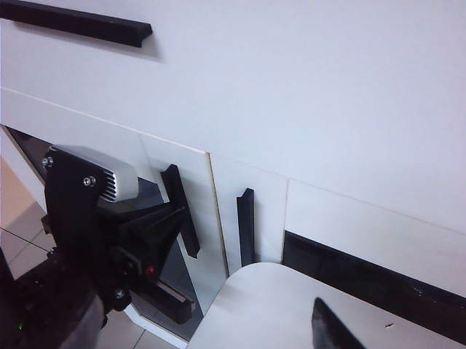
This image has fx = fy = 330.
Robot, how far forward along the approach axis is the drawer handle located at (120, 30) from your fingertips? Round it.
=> 16 cm
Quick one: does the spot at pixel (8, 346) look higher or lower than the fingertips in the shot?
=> lower
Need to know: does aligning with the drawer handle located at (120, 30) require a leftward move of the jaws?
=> yep
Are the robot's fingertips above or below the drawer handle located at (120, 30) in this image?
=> below
